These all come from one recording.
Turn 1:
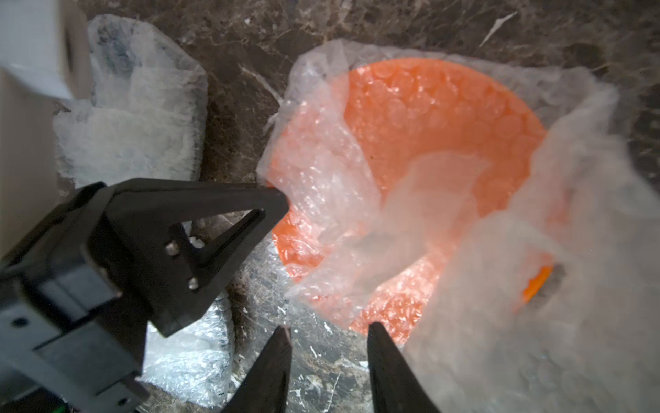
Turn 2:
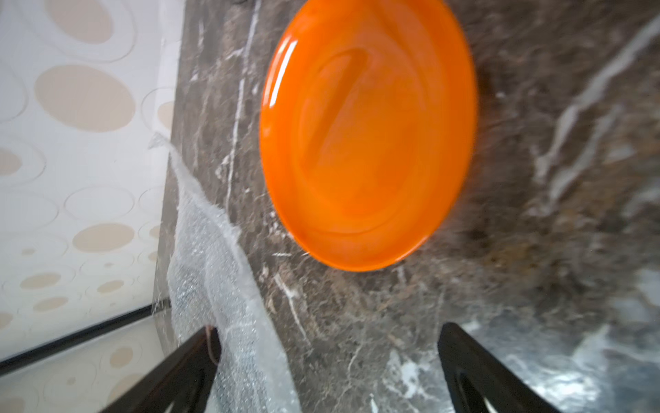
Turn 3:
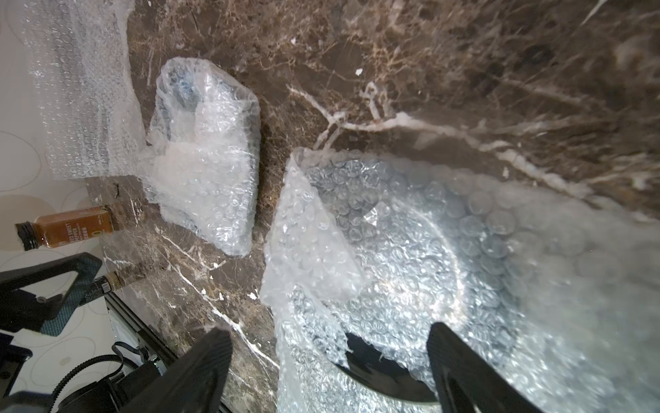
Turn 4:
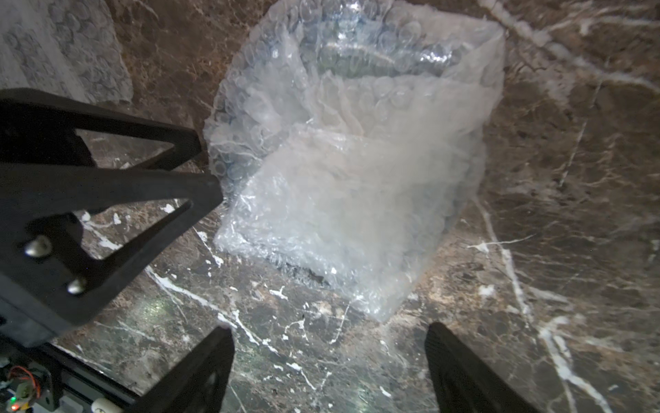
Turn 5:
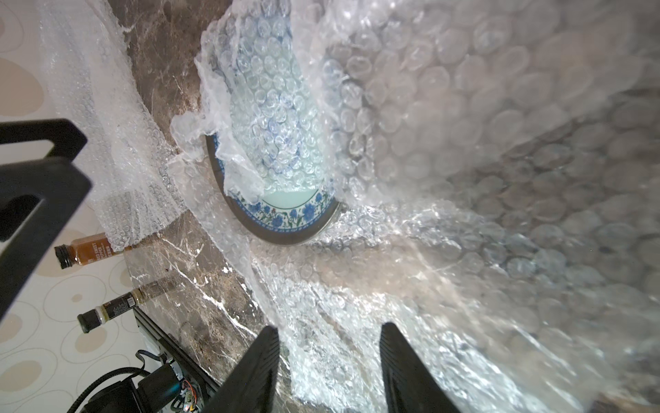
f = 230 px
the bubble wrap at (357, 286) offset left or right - right: 0.8 inches
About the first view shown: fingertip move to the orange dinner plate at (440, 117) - right: 2.0 inches / up: 2.9 inches / forward: 2.1 inches
